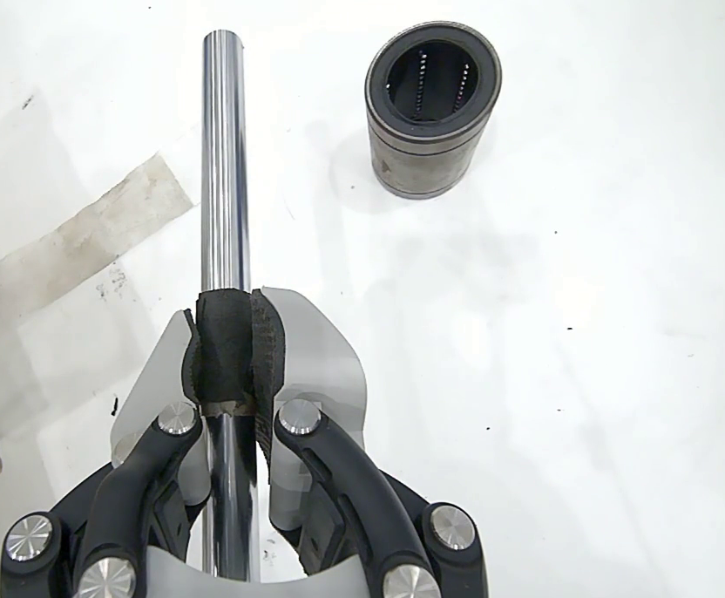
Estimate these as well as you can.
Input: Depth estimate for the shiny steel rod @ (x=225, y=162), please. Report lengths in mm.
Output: around 118 mm
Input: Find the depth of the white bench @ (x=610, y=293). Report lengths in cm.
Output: around 22.8 cm
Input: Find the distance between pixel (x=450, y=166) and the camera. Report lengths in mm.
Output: around 201 mm
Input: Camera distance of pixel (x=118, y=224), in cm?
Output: around 25.6 cm
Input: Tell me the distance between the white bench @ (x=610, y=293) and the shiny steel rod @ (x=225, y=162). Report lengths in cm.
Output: around 19.8 cm
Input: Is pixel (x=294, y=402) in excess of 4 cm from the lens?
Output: yes
